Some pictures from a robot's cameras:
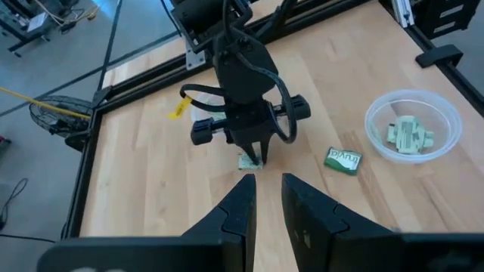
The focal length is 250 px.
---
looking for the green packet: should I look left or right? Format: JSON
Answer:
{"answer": "right"}
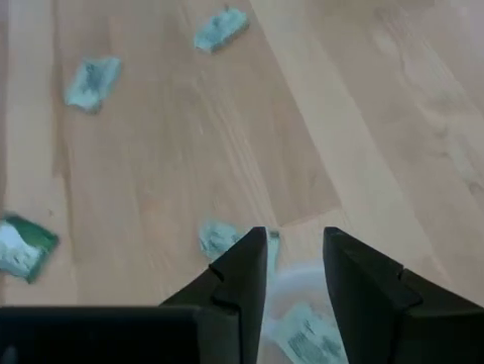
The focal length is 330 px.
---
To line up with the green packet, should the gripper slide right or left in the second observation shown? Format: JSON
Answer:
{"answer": "left"}
